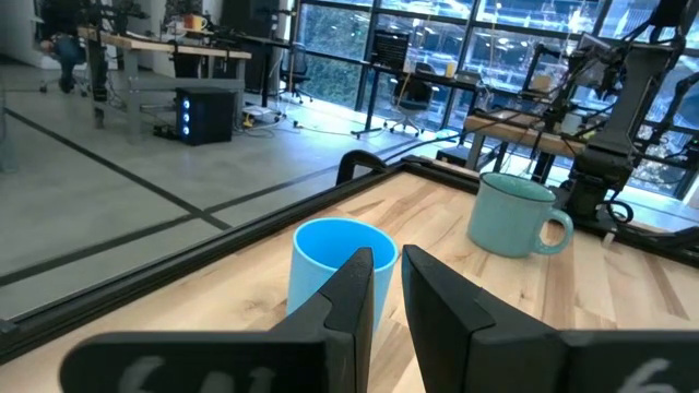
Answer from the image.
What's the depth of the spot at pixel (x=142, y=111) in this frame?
approximately 3.358 m
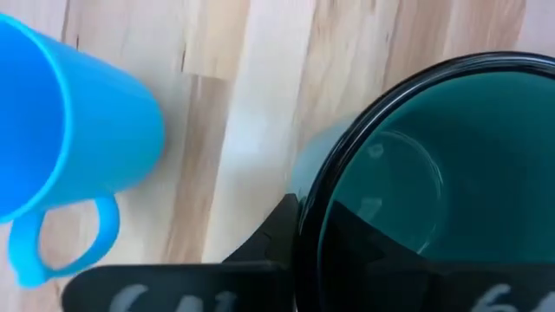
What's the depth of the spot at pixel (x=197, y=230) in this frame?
approximately 0.199 m
